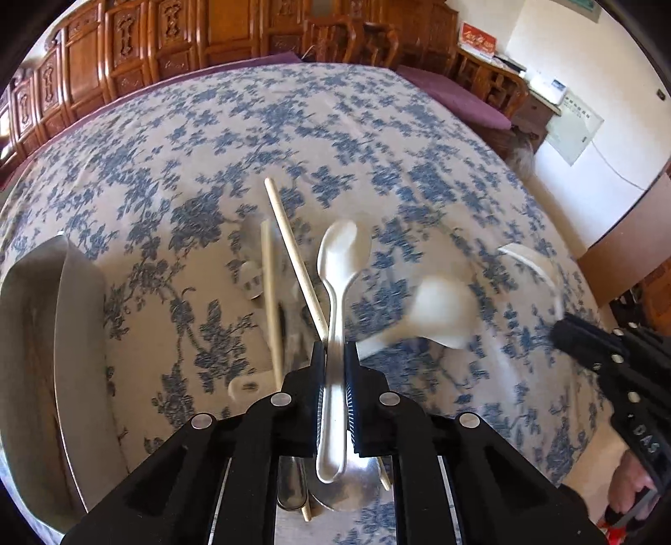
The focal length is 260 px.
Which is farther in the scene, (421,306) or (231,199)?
(231,199)

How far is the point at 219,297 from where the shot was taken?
0.521 ft

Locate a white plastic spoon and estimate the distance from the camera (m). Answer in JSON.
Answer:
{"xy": [342, 260], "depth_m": 0.141}

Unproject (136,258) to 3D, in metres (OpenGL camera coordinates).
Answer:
(-0.159, 0.022, -0.161)

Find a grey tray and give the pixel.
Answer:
(55, 356)

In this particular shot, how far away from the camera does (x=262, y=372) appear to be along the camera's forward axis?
141 millimetres

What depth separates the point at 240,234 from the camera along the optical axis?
0.601 ft

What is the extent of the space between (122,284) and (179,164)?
0.463 ft

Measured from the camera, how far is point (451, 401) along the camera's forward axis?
14.6 cm

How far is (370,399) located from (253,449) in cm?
4.2

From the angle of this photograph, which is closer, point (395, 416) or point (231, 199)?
point (395, 416)

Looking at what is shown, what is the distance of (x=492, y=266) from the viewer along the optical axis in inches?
8.07

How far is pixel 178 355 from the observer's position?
137 millimetres

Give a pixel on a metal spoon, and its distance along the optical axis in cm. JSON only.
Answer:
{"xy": [348, 491], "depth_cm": 11.4}

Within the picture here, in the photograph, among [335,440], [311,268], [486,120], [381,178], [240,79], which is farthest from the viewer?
[486,120]

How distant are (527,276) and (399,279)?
150 millimetres

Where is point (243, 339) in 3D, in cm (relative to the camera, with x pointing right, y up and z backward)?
(-5.6, -3.3, -14.8)

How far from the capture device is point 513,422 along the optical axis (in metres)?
0.141

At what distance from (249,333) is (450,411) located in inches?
5.49

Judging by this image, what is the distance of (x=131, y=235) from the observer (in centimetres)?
17.0
